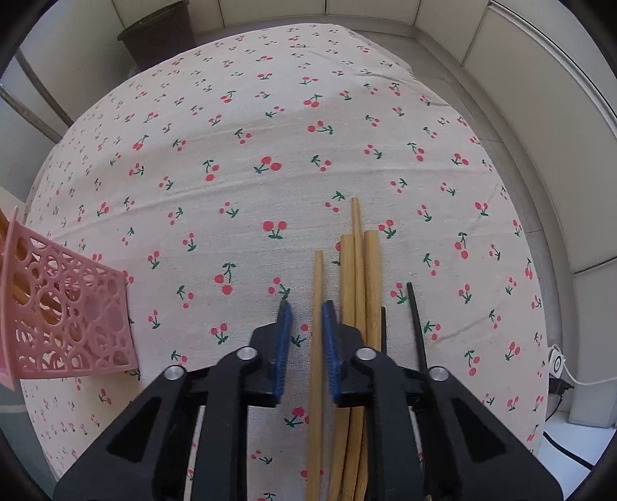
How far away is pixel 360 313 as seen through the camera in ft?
0.394

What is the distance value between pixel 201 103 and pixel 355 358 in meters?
0.220

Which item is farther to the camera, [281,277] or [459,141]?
[459,141]

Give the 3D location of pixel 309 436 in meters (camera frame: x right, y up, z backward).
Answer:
(0.000, -0.101, -0.102)

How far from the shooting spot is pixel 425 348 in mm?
117

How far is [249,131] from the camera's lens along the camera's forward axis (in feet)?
0.501

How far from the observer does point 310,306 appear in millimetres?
124

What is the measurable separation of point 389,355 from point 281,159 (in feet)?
0.449

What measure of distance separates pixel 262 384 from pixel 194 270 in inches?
3.50

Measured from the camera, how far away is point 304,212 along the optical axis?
5.51 inches

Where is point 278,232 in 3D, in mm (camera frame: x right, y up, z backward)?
(-18, 11, -136)

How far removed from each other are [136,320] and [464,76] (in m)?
1.022

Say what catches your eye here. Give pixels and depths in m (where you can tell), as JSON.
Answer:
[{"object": "cherry-print tablecloth", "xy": [251, 135], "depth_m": 0.153}, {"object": "pink perforated holder", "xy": [73, 308]}]

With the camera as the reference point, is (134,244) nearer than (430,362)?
No

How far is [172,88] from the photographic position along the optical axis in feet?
0.582

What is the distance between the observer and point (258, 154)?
15.0 centimetres

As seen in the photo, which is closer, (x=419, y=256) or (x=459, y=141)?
(x=419, y=256)

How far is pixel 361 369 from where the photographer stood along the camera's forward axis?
0.237ft
